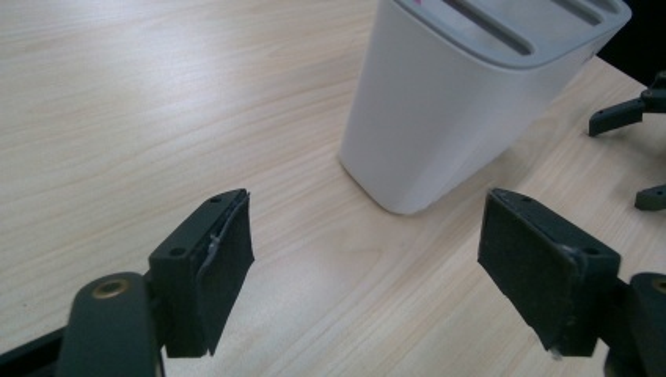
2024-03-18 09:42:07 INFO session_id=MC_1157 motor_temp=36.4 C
Q1. Distance of the surface at <354, 178> from the lens (millimeters)? Reply in plain English.
A1. From where the picture was taken, the surface at <354, 178> is about 217 mm away.

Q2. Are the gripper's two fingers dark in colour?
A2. Yes, both of the gripper's fingers are black or very dark grey.

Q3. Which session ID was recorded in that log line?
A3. The session ID recorded is MC_1157.

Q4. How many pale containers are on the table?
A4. Just one

Q5. How far back from the lens is the surface at <396, 131> (millimeters)? Reply in plain English.
A5. The surface at <396, 131> lies at roughly 169 mm from the camera.

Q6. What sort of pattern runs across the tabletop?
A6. The tabletop has a light wood-grain pattern of fine streaks.

Q7. Range to the holder at pixel <456, 102> (millimeters)? Reply in plain English.
A7. The holder at pixel <456, 102> has a depth from the camera of 138 mm.

Q8. Let me know the depth of the surface at <55, 93>. (Unit: millimeters) Reply in plain English.
A8. The range from the camera to the surface at <55, 93> is 212 mm.

